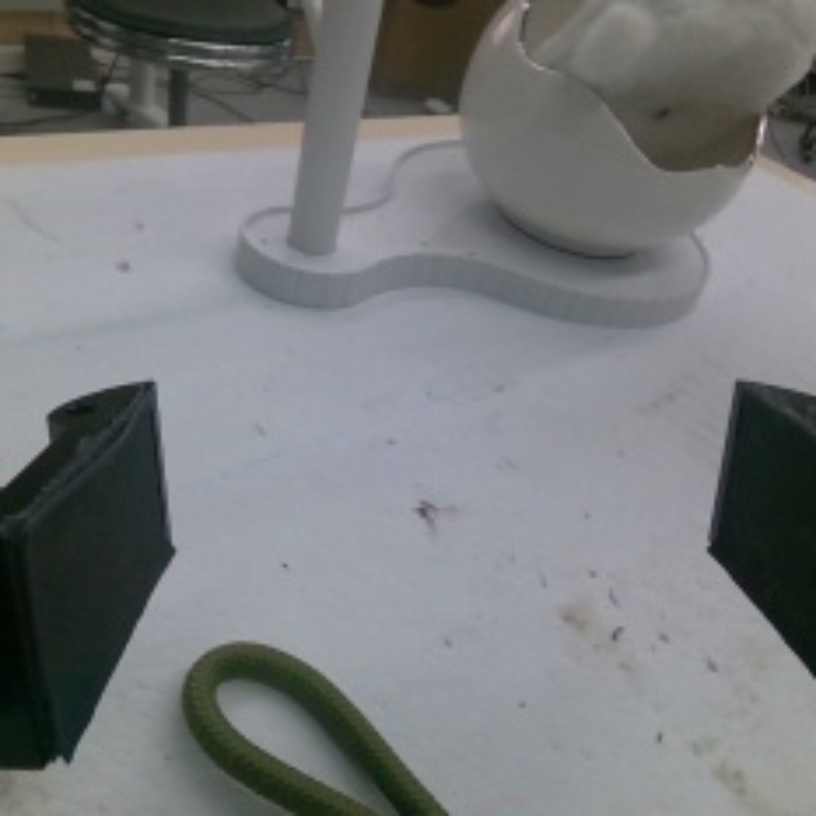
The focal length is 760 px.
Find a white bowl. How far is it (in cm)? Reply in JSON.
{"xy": [590, 197], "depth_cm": 32.0}
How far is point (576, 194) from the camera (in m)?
0.32
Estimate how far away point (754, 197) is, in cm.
53.9
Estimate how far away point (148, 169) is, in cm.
36.4
